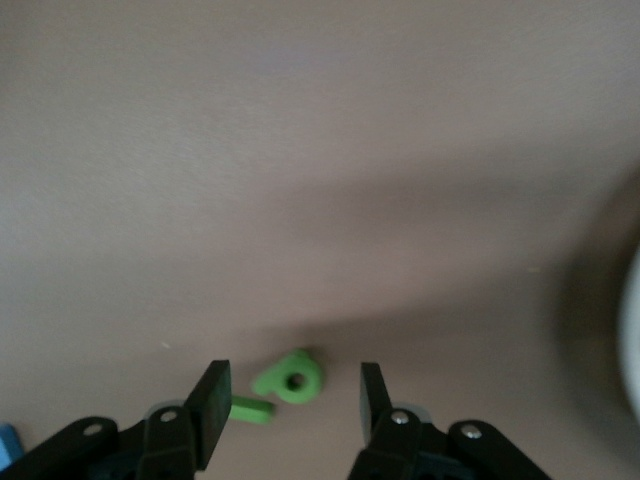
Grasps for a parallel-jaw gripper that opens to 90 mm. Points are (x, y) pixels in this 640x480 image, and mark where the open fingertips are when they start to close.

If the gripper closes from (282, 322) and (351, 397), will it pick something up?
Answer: No

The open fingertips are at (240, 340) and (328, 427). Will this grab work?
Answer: Yes

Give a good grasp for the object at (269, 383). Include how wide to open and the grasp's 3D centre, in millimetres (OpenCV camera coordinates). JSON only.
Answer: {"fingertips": [[262, 346], [317, 413]], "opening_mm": 47, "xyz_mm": [-17, 73, 203]}

